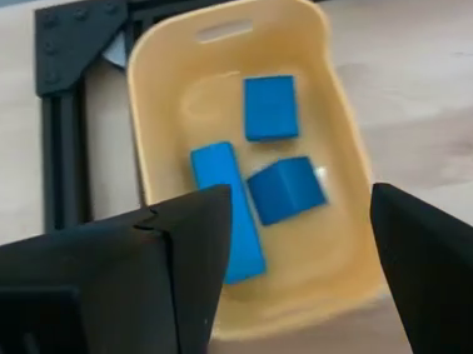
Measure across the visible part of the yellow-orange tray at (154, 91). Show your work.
Physical span ≈ 11.1 cm
Opposite edges: (144, 199), (359, 136)
Span in pixels = √((359 - 144)² + (199 - 136)²) = 224 px
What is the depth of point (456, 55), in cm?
26.3
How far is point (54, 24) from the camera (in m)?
0.254
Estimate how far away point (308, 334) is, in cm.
22.1
